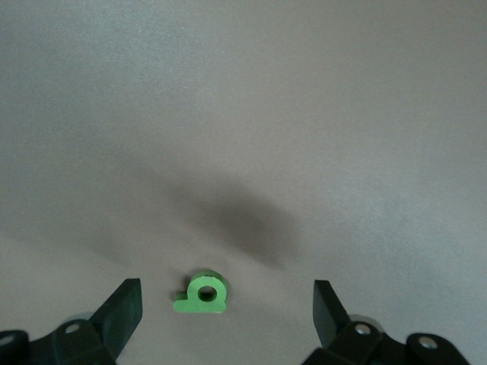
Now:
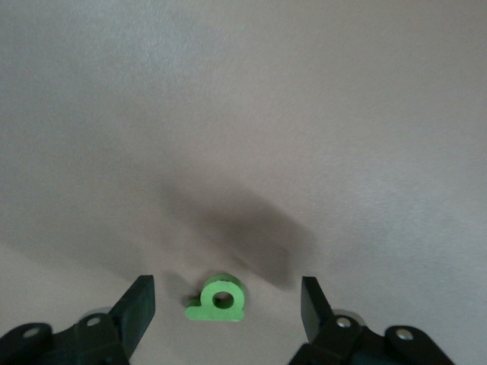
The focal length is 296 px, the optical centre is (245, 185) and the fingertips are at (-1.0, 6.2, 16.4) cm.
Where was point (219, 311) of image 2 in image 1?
[204, 304]
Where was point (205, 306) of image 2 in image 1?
[191, 300]
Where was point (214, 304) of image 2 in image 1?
[199, 298]
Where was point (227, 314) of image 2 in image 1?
[211, 306]
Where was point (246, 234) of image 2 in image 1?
[236, 227]
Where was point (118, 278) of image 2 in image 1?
[112, 269]
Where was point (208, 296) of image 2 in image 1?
[194, 290]
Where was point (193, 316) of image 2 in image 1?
[180, 309]
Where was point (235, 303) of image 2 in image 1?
[218, 297]
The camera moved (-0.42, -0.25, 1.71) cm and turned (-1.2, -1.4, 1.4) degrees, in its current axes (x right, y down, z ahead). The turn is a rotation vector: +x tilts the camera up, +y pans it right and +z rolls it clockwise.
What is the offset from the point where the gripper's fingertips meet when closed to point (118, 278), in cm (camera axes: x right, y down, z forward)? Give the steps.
In image 1: (112, 269)
Lens distortion: small
Corrected for the turn = (112, 269) rotated by (1.2, 1.4, -1.4) degrees = (123, 265)
Shift in y = 265 - 278 = -13 px
Pixels from centre = 265 - 185 = 80 px
Depth = (focal length * move down - pixels from centre * move ahead) / shift = (296 * (-0.25) - 80 * 1.71) / (-13) = (-74 - 136.8) / (-13) = -210.8 / (-13) = 16.2 cm
Right of the camera = (x - centre x) * depth / focal length = (118 - 245) * 16.2 / 296 = -7.0 cm
Down from the camera = (y - centre y) * depth / focal length = (278 - 185) * 16.2 / 296 = 5.1 cm
From the fingertips = (right, down, depth) - fingertips = (-7.0, 5.1, 16.2) - (-1.0, 6.2, 16.4) = (-6.0, -1.1, -0.2) cm
Would the fingertips close on that exact spot? no
